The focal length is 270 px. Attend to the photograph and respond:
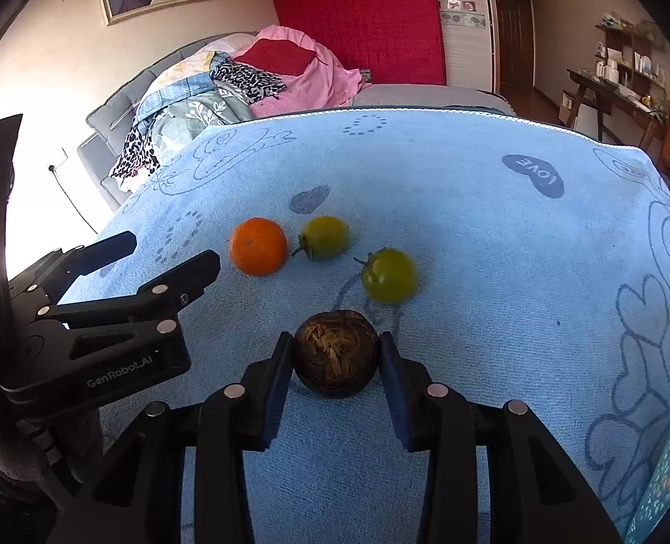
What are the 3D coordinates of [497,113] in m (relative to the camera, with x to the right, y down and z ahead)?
(0.243, -0.236, 0.302)

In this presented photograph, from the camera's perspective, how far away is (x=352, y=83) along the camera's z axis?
1624 millimetres

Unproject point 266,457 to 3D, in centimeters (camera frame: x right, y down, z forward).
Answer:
(-3.4, 9.3, 11.0)

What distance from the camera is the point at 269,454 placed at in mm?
111

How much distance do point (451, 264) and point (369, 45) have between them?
3.034 meters

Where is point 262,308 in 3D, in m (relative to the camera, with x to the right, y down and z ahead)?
(-0.045, 0.023, 0.165)

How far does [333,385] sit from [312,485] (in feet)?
0.184

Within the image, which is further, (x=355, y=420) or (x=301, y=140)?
(x=301, y=140)

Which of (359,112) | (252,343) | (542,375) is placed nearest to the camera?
(542,375)

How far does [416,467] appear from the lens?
96 mm

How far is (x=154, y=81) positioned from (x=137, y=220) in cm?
123.3

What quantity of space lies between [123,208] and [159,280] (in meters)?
0.330

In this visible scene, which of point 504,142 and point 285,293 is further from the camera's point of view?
point 504,142

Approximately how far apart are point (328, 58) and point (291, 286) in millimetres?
2022

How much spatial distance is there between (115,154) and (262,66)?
1014mm

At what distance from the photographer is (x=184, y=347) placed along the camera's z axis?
82mm

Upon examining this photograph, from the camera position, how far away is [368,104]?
1423 mm

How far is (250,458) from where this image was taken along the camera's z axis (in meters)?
0.110

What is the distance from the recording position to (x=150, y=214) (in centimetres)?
27.1

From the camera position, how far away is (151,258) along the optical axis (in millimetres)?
221

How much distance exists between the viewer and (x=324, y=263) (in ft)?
0.585

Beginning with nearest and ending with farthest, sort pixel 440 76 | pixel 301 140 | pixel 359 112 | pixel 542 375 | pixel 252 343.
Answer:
pixel 542 375
pixel 252 343
pixel 301 140
pixel 359 112
pixel 440 76

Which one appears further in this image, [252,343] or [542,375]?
[252,343]
